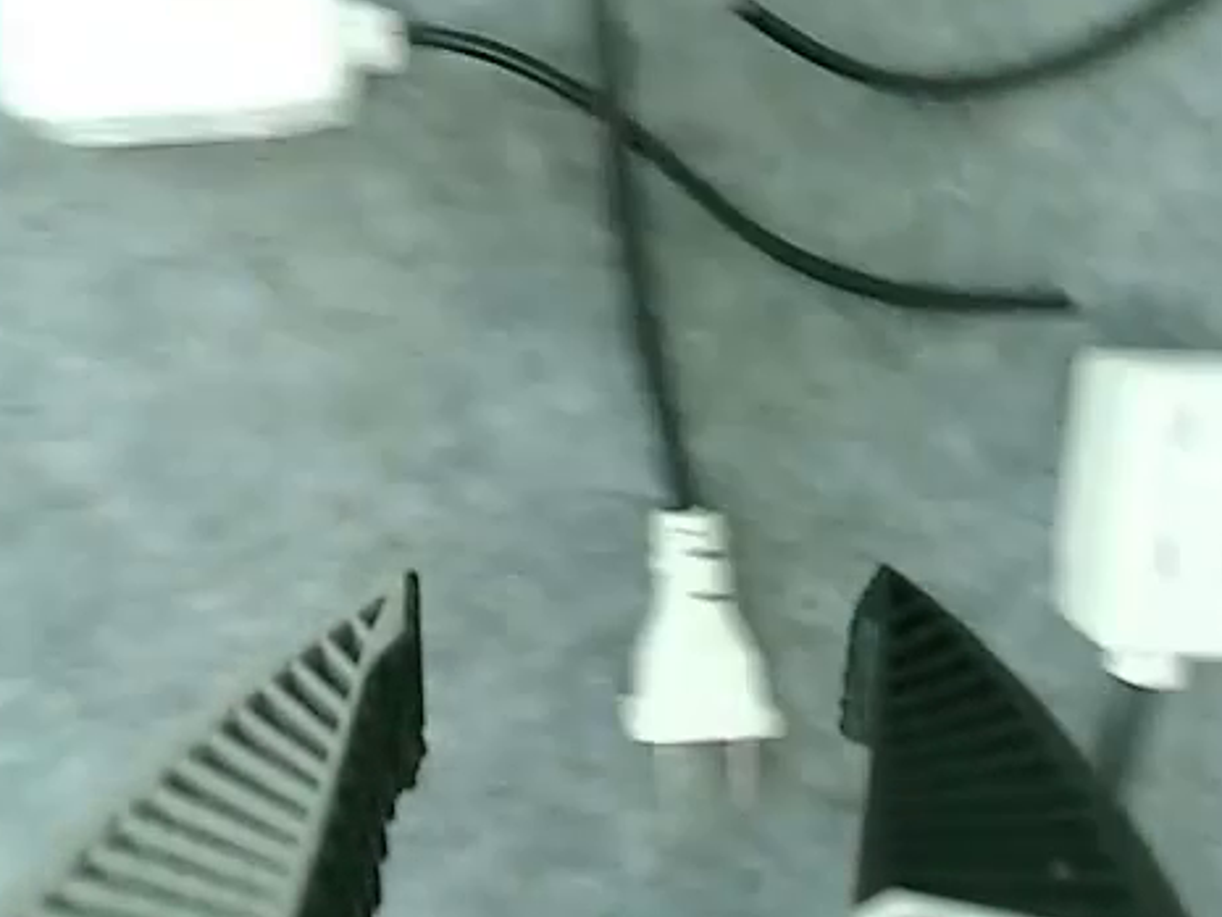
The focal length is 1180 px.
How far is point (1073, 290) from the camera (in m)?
0.214
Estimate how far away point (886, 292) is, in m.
0.210
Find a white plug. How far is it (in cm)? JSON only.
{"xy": [700, 666], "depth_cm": 20.9}
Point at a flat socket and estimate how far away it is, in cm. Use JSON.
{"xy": [177, 48], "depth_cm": 17.7}
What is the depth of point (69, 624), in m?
0.210
